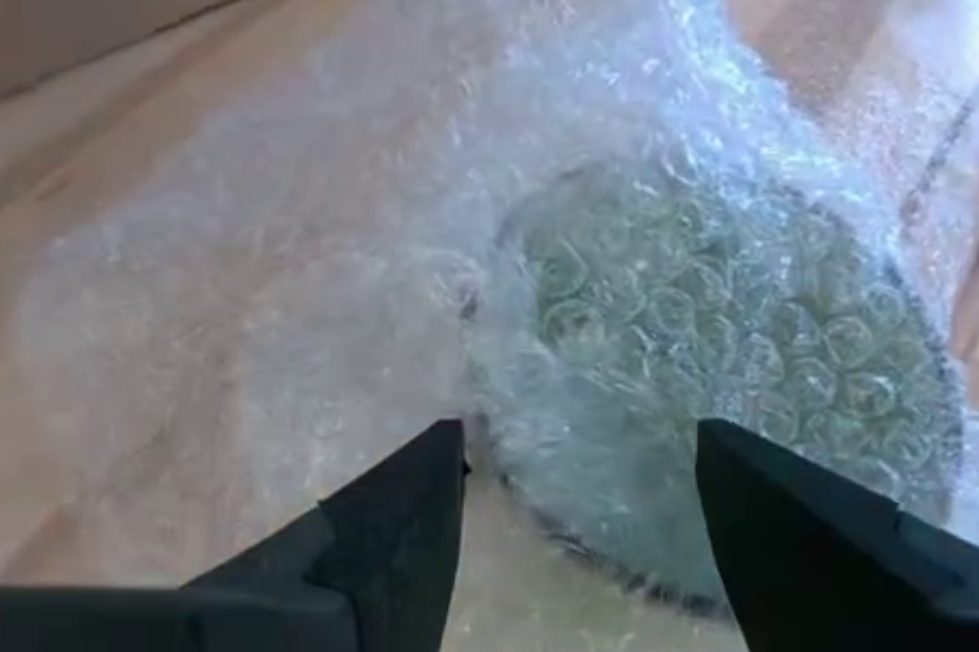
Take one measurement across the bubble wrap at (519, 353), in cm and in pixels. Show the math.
Real span ≈ 29.5 cm
Edges: (108, 576), (857, 171)
Apparent span = sqrt((857 - 108)^2 + (576 - 171)^2) = 851 px
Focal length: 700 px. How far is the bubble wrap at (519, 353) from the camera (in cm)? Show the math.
Distance = focal length * real span / apparent span = 700 * 29.5 / 851 = 24.3 cm
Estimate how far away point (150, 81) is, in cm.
25.2
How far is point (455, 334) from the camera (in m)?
0.219
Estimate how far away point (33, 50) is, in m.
0.238
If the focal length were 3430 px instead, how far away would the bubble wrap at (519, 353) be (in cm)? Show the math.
Distance = focal length * real span / apparent span = 3430 * 29.5 / 851 = 118.9 cm
